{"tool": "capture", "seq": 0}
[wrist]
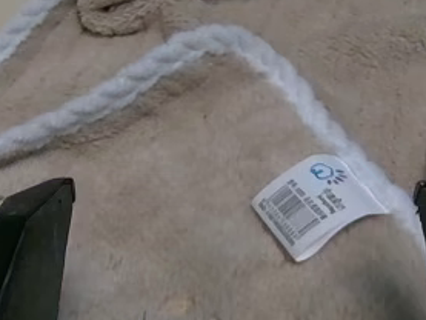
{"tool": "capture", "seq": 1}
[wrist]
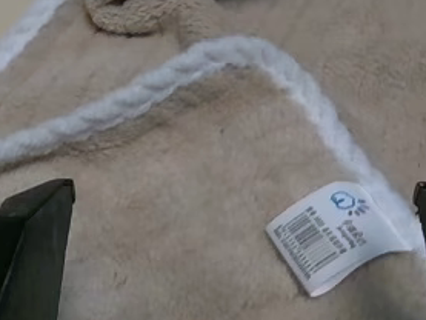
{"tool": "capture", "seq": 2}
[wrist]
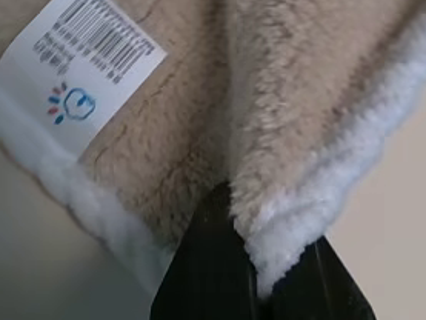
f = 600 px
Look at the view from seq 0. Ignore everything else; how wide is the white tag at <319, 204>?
~2.8 cm
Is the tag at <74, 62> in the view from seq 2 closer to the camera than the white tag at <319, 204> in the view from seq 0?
Yep
